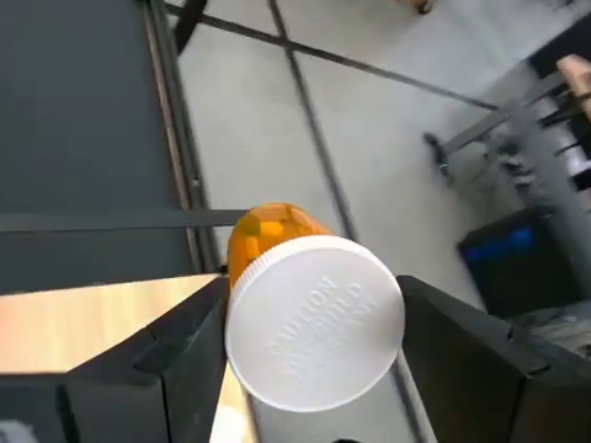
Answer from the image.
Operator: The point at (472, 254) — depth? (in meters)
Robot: 2.3 meters
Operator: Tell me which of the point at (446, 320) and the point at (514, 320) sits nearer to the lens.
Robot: the point at (446, 320)
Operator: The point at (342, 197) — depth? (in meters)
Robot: 2.0 meters
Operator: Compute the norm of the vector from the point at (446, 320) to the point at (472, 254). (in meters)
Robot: 2.5 meters
